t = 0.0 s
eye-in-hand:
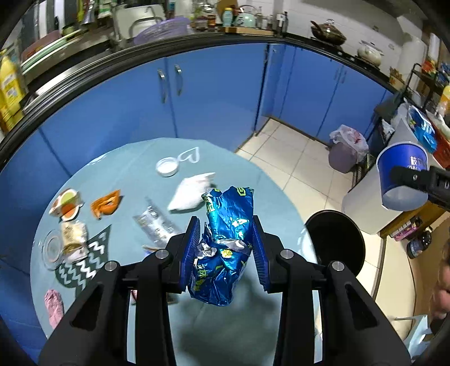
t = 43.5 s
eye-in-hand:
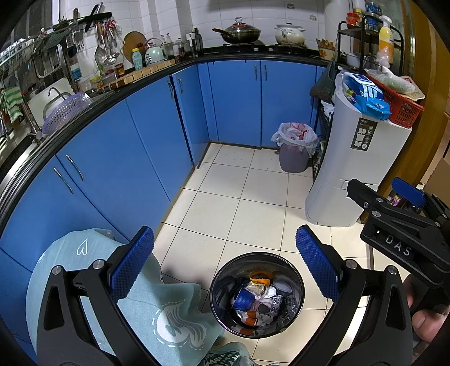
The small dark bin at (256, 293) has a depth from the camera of 0.483 m.
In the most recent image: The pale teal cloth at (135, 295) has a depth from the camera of 0.218 m.
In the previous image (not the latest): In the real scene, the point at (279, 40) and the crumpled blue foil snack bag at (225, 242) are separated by 1.280 m, point to point.
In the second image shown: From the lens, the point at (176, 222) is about 1.010 m away.
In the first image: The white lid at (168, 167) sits 0.300 m from the camera.
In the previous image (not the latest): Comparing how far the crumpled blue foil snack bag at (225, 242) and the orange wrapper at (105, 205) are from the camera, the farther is the orange wrapper.
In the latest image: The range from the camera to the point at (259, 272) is 0.516 m.
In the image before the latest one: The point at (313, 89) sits 1.069 m from the camera.
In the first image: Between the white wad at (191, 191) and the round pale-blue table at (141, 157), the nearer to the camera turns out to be the white wad.
